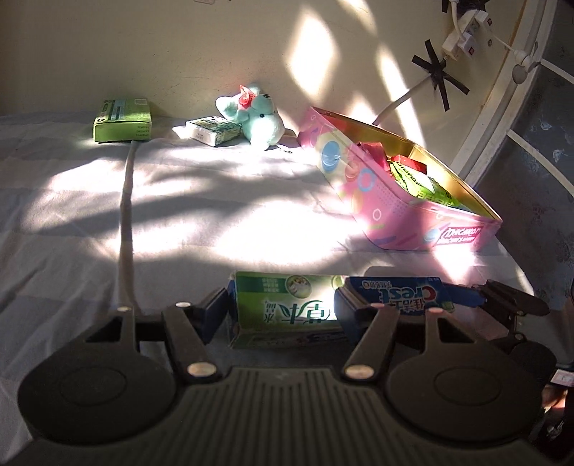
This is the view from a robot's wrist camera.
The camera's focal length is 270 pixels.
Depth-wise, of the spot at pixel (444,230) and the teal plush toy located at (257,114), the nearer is the spot at pixel (444,230).
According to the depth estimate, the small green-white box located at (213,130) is 332 millimeters from the camera.
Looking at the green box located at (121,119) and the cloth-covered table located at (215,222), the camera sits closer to the cloth-covered table.
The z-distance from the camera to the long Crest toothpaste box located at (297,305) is 139 millimeters.
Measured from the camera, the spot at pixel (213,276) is 187 millimeters away.
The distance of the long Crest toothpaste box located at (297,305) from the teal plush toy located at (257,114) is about 308 millimeters.
